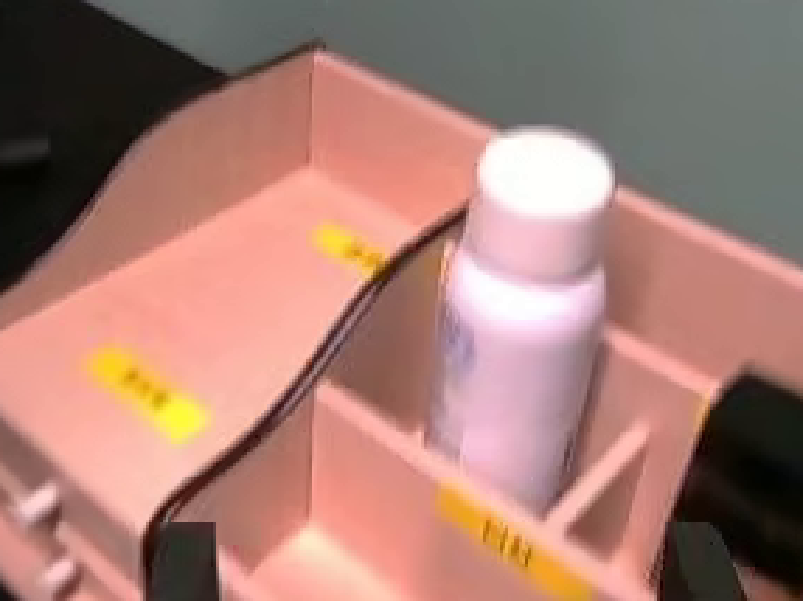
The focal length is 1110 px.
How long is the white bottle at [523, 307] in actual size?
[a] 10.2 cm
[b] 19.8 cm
[a]
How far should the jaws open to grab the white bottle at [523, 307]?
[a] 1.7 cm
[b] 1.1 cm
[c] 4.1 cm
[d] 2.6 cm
[c]
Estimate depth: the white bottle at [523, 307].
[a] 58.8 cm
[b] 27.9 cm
[b]
